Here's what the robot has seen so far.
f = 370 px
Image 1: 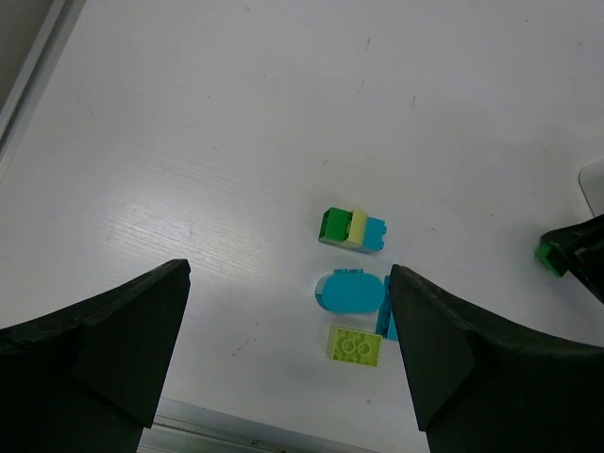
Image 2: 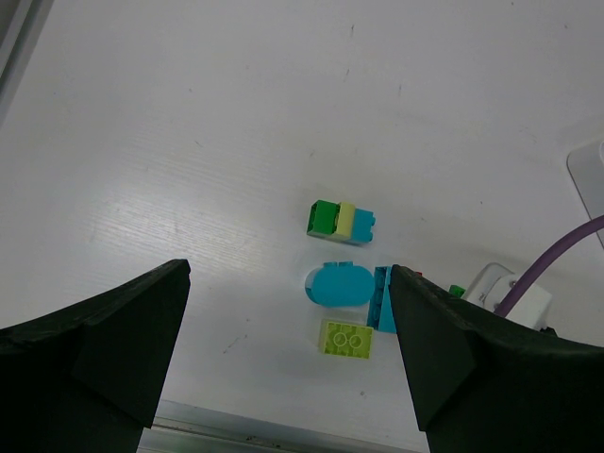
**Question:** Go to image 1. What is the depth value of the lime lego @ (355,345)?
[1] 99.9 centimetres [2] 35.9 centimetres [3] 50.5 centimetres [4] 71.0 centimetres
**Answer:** [2]

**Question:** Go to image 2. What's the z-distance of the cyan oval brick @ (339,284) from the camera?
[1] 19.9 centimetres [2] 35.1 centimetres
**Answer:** [2]

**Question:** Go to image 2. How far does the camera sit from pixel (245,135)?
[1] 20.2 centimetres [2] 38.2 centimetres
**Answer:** [2]

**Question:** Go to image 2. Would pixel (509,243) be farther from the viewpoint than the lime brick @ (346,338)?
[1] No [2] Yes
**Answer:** [2]

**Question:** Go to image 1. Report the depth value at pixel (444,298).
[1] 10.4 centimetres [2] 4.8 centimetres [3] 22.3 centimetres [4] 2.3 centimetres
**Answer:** [1]

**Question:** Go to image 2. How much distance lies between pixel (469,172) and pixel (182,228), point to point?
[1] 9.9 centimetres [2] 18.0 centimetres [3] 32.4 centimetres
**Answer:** [3]

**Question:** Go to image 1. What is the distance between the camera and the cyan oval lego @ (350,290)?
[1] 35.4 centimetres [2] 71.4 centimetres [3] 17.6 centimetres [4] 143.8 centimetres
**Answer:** [1]

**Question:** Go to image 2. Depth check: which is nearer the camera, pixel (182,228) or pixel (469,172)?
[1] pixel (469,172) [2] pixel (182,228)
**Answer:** [2]

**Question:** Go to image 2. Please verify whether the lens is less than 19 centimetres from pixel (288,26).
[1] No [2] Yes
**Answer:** [1]

